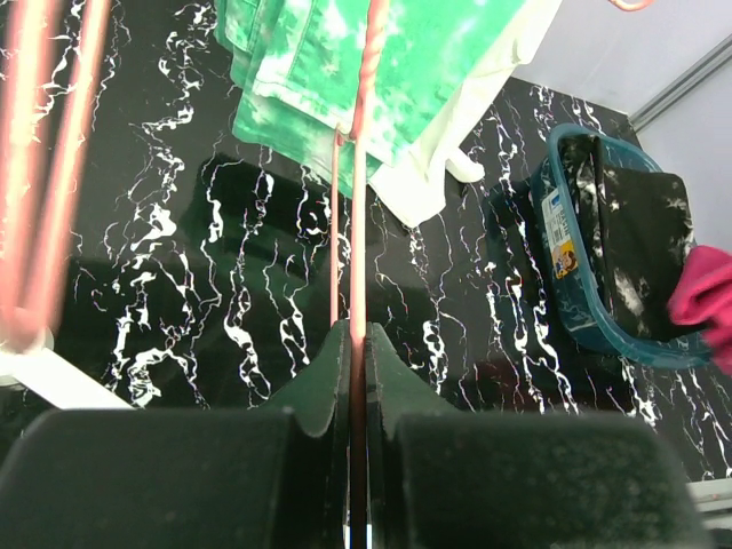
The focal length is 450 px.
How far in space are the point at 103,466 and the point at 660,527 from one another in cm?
3.8

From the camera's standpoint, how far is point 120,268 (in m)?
0.417

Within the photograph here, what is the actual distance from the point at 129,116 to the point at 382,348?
496 mm

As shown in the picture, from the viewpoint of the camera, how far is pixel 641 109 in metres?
0.927

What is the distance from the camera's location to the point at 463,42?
32.1cm

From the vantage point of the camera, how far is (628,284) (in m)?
0.620

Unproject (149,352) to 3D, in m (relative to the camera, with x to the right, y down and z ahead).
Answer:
(-0.195, 0.066, 0.396)

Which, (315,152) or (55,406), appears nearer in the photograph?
(55,406)

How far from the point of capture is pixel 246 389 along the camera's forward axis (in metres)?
0.414

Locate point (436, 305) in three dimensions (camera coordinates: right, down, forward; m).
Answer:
(0.083, 0.033, 0.538)

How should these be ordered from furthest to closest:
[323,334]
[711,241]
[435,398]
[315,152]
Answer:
[711,241] > [315,152] > [323,334] > [435,398]

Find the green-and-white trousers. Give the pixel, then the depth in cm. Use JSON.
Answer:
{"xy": [343, 68], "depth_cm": 36.6}

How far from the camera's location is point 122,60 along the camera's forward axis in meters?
0.516

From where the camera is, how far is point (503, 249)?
0.623m

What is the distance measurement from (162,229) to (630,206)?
25.44 inches

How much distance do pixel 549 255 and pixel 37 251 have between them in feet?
1.948

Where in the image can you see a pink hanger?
[359,195]

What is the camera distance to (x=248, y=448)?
0.041m

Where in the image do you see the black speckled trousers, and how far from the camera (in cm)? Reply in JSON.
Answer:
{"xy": [642, 240], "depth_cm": 65.7}

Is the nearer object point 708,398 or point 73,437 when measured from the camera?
point 73,437
